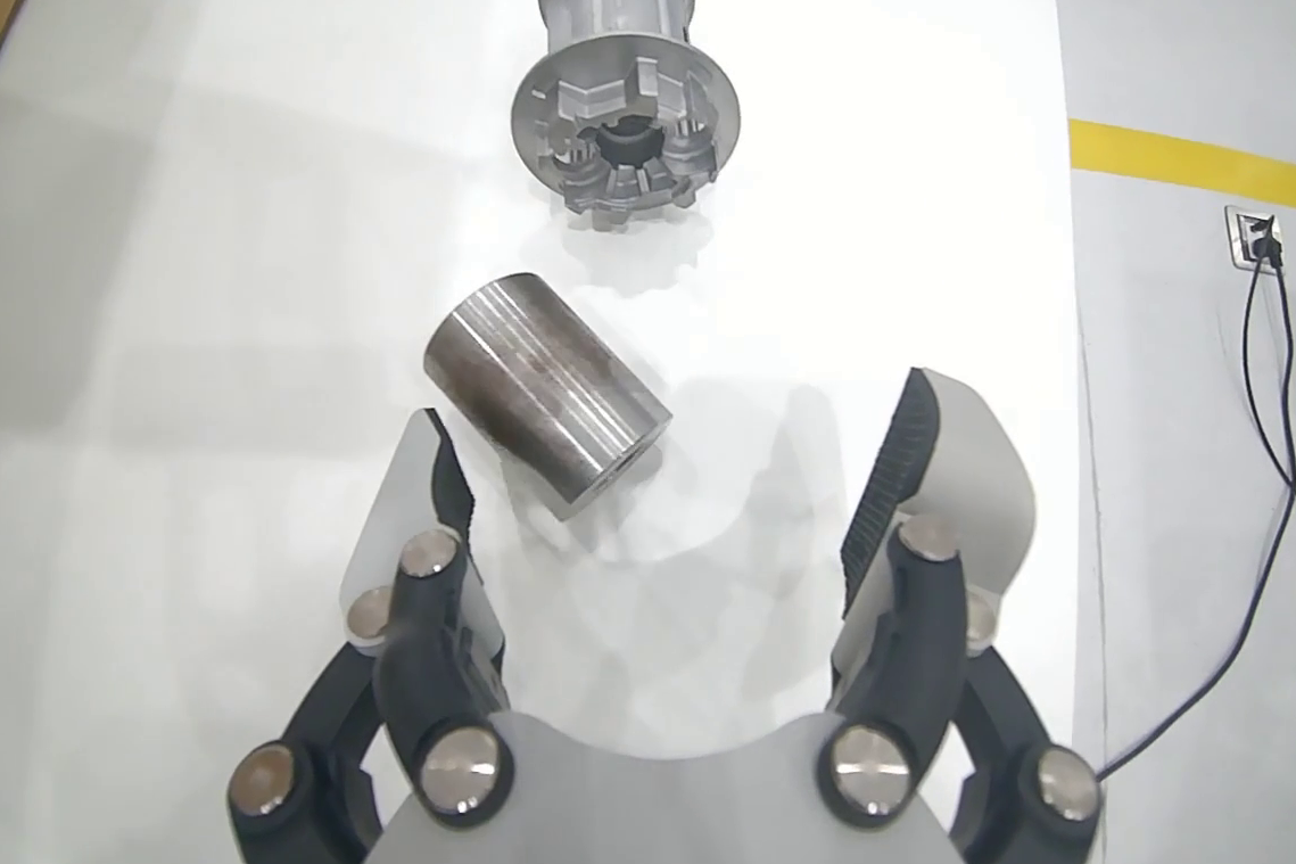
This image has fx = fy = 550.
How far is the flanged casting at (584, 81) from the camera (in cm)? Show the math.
Physical size ~ 4.6 cm
Opposite edges: (511, 108), (690, 43)
Size in pixels = sqrt((690 - 511)**2 + (108 - 43)**2) = 190 px
Distance = focal length * physical size / size in pixels = 550 * 4.6 / 190 = 13.3 cm
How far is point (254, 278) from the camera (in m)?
0.161
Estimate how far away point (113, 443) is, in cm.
14.9
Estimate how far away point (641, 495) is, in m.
0.155
